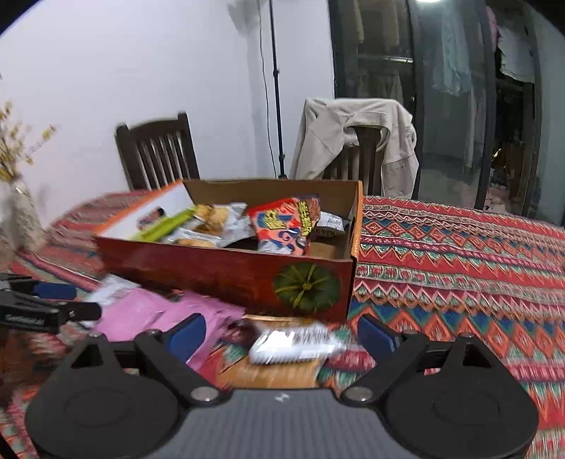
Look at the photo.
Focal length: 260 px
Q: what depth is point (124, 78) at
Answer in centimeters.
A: 67.1 cm
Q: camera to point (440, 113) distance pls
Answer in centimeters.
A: 165.9 cm
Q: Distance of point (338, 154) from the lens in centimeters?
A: 107.6 cm
